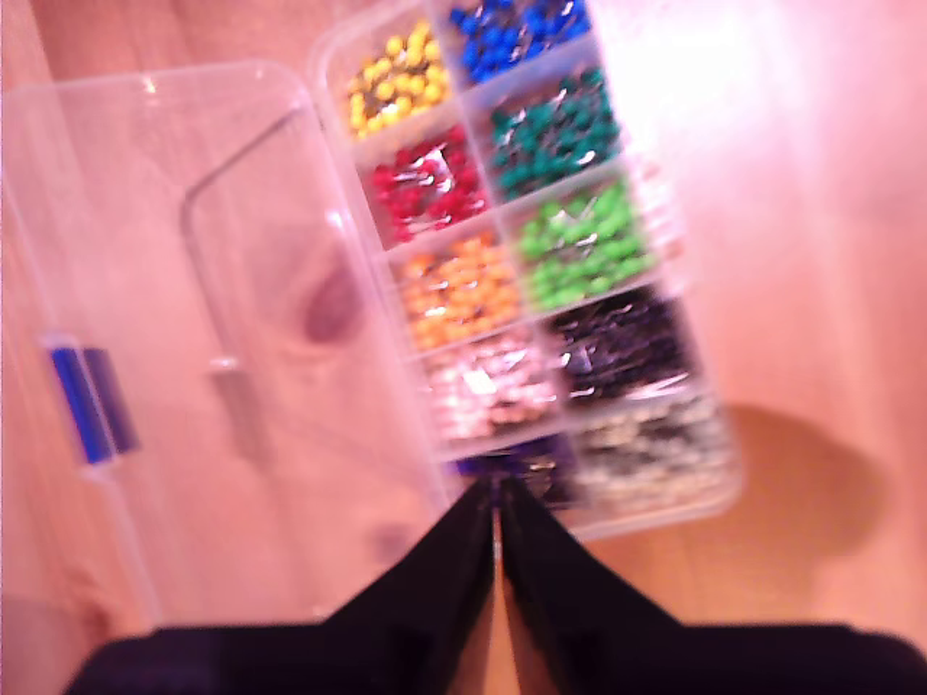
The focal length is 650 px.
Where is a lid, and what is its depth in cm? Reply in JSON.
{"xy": [189, 225], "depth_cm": 18.6}
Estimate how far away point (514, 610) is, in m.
0.109
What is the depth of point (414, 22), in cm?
14.9
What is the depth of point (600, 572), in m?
0.091
